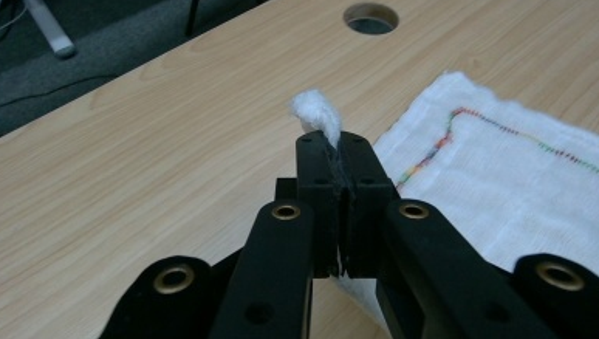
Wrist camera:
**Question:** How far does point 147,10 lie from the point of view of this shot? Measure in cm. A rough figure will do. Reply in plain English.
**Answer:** Relative to the camera, point 147,10 sits at a depth of 146 centimeters.

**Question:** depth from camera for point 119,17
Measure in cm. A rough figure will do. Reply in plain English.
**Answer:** Along the camera's viewing axis, point 119,17 is 143 centimeters out.

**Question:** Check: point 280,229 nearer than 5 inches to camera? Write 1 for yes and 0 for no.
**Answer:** 1

